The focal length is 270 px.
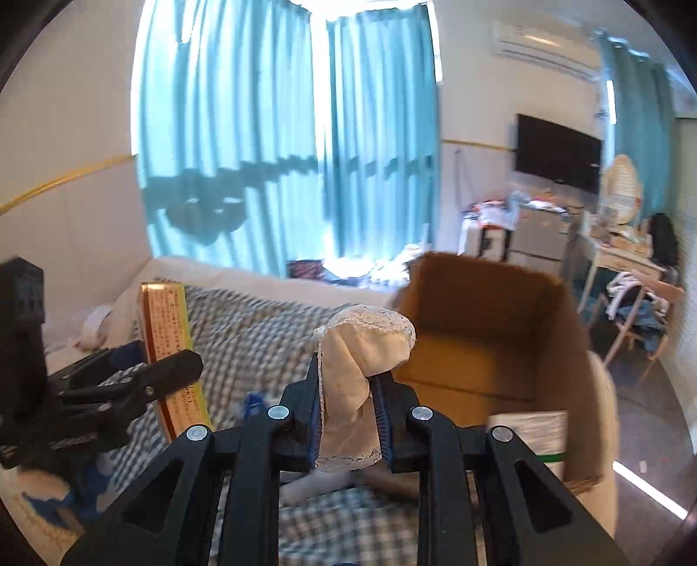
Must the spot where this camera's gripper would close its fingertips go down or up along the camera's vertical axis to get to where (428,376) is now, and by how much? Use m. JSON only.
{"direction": "down", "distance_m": 0.085}

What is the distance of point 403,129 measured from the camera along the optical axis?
1761mm

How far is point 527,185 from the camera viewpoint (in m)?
1.487

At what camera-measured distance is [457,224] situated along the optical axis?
6.169ft

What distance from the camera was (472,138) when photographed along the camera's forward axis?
5.046ft

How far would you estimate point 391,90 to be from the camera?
163.3 centimetres

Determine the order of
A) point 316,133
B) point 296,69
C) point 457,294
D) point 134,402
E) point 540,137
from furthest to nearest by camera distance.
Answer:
point 316,133, point 296,69, point 540,137, point 457,294, point 134,402

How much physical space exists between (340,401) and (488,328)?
359 mm

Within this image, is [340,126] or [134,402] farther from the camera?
[340,126]

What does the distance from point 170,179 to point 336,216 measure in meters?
1.530

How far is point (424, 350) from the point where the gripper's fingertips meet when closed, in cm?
30.2

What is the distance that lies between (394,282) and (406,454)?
5.704 ft

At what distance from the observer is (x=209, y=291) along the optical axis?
597 millimetres

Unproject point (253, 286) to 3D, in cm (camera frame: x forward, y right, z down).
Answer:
(66.1, -24.0, -1.4)

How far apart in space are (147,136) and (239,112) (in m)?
0.555

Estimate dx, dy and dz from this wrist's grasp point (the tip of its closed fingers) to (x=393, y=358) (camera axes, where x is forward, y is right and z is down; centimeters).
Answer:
(-2.6, 1.7, -1.0)

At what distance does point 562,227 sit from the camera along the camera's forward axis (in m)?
1.238

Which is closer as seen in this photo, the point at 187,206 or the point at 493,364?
the point at 493,364

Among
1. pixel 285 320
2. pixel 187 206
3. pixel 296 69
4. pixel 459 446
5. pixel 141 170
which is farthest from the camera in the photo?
pixel 296 69

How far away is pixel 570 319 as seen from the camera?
270 millimetres

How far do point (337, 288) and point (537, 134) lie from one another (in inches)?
70.66

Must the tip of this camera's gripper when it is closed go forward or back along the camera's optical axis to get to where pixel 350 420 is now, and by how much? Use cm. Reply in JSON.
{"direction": "back", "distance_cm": 2.7}

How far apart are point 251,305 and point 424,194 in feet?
5.844

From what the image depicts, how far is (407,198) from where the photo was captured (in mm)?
2019

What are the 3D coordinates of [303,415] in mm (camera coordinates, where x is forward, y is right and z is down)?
(83, -15, 41)

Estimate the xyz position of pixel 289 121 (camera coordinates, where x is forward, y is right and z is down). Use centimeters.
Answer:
(154.6, -39.5, -116.6)

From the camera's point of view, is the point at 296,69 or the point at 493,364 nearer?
the point at 493,364
